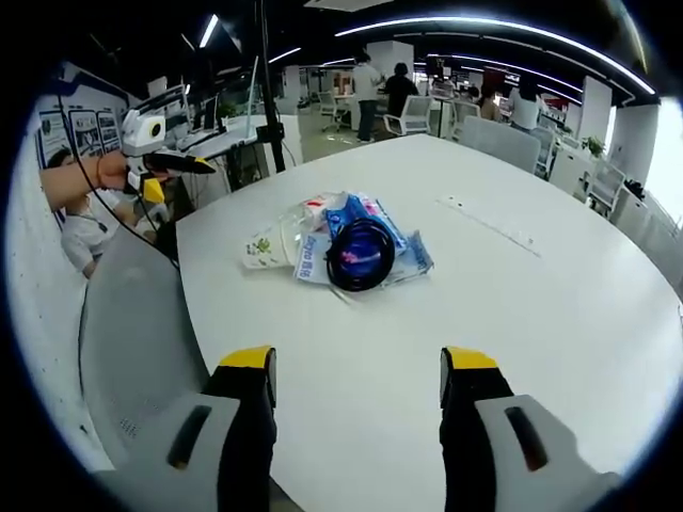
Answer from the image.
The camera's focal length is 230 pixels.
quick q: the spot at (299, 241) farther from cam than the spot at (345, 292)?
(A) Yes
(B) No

(A) Yes

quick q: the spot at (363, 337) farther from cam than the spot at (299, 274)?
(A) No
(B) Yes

(A) No

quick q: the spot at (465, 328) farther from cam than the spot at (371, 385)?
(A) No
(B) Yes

(B) Yes

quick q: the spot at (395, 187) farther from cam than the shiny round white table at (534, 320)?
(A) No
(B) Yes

(B) Yes

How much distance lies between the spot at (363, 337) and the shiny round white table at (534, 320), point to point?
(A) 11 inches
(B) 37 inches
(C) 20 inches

(A) 11 inches

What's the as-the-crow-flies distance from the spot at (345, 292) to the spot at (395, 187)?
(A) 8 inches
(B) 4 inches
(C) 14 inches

(C) 14 inches

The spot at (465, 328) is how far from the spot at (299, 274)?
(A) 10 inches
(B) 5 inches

(A) 10 inches

